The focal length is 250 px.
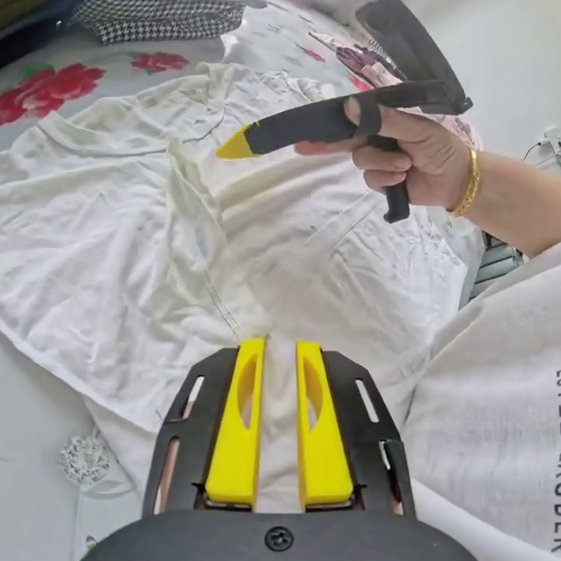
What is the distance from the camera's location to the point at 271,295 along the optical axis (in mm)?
205

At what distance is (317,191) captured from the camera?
0.281m

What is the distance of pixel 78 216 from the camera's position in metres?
0.154

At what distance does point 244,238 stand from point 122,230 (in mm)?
96

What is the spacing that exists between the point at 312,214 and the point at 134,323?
195mm

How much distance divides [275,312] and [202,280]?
6.1cm

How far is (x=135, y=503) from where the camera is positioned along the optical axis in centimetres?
10.0

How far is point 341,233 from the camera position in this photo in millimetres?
276

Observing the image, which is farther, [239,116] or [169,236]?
[239,116]

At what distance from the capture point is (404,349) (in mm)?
260

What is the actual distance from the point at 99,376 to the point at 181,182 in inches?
6.37

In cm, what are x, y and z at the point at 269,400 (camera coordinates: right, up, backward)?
(-0.8, -8.8, -17.4)

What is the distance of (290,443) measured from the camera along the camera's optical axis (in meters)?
0.162

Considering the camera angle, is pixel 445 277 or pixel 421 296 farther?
pixel 445 277

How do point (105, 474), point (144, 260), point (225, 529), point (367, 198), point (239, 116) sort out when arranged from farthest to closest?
point (367, 198), point (239, 116), point (144, 260), point (105, 474), point (225, 529)

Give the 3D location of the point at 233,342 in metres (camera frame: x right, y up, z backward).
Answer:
(-0.034, -0.044, -0.178)

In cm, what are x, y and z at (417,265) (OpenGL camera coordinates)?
(19.6, 3.0, -33.9)

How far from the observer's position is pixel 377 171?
17.9 centimetres

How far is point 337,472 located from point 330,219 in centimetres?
25.2

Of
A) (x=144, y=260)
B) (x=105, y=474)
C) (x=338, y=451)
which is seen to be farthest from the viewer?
(x=144, y=260)

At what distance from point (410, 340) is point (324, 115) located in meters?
0.249

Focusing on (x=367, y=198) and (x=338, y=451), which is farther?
(x=367, y=198)

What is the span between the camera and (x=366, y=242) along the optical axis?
0.292 metres
